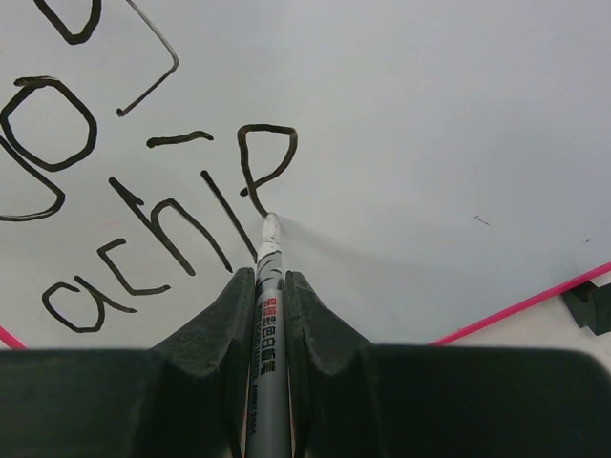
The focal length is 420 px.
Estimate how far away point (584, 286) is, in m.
0.226
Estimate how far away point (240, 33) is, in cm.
15.2
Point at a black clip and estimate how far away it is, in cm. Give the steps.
Location: (592, 305)
Opposite edges: (585, 283), (607, 332)
Size in pixels = sqrt((607 - 585)^2 + (332 - 283)^2) = 54 px
Physical size: about 2.9 cm
Distance from the camera = focal length * physical size / size in pixels = 420 * 2.9 / 54 = 22.6 cm
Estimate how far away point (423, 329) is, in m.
0.235
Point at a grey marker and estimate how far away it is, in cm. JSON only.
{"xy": [267, 315], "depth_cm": 11.9}
